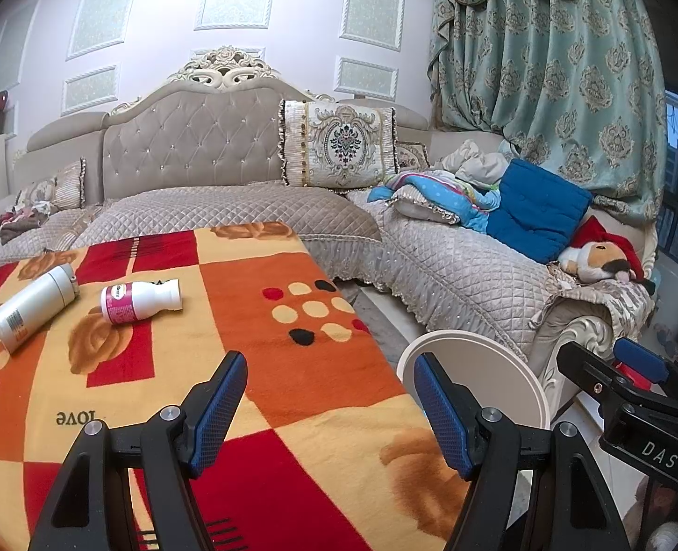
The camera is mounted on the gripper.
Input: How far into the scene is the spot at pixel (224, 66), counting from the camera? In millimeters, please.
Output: 1308 mm.
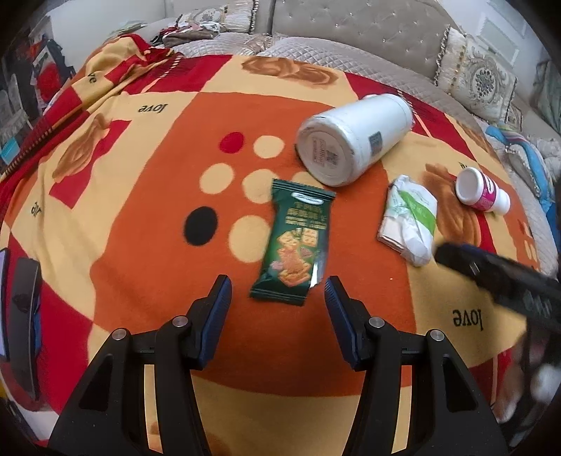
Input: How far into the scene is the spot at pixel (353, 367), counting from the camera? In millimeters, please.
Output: 65 mm.
